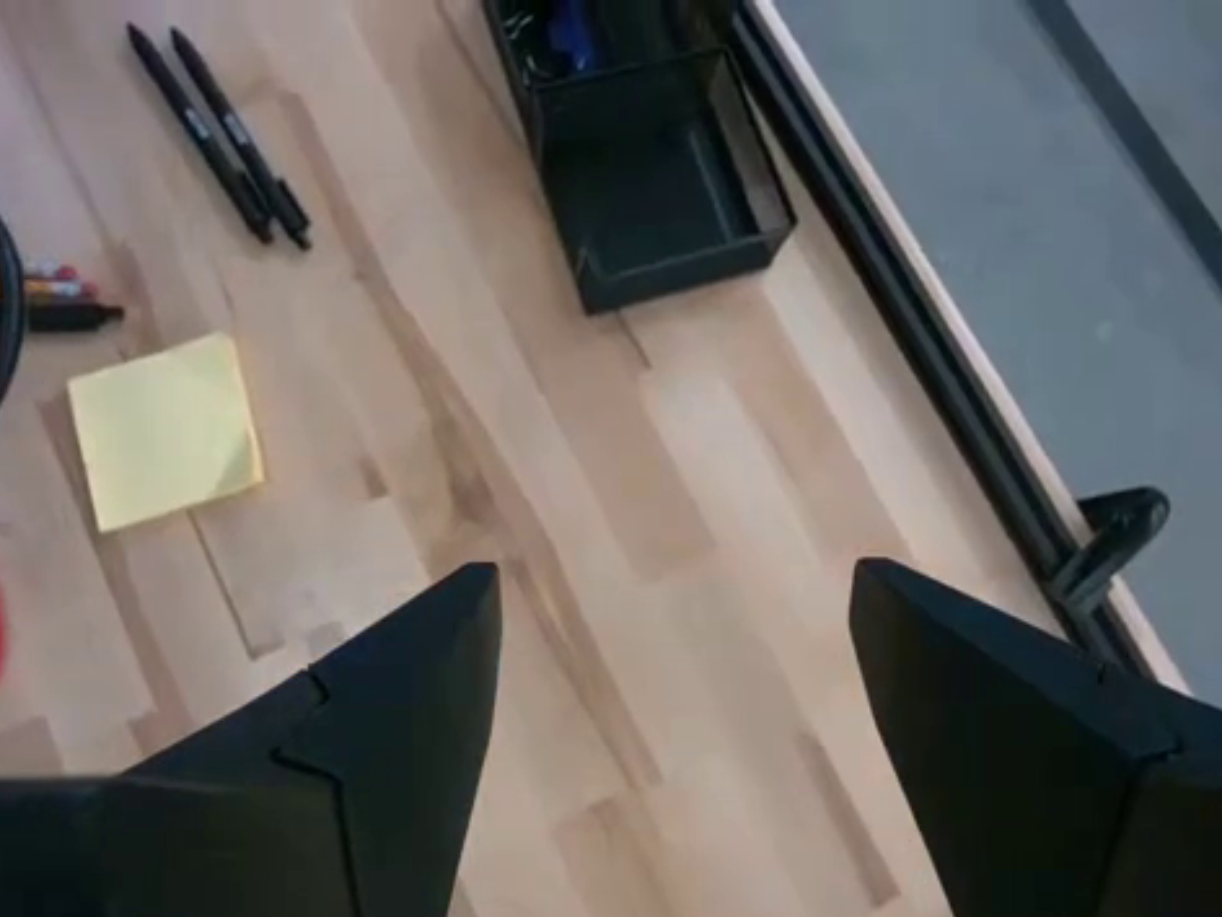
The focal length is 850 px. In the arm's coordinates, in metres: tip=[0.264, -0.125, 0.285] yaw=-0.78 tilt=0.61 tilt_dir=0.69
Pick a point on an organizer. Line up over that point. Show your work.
Organizer: at (651, 154)
Spot straight below the gripper: (597, 661)
Gap right in the picture: about 0.026 m
Gap up in the picture: about 0.264 m
Picture right, in the arm's axes = (cos(yaw), sin(yaw)) = (cos(-0.78), sin(-0.78)) = (0.711, -0.703)
Picture up, in the arm's axes = (-sin(yaw), cos(yaw)) = (0.703, 0.711)
Move = gap right * picture right + gap up * picture up = 0.026 * (0.711, -0.703) + 0.264 * (0.703, 0.711) = (0.204, 0.169) m
Target = tip + move = (0.264, -0.125) + (0.204, 0.169) = (0.468, 0.044) m
Distance to move = sqrt(0.204^2 + 0.169^2) = 0.265 m
Lined up to begin with (within 0.02 m)? 0.265 >= 0.02, so no
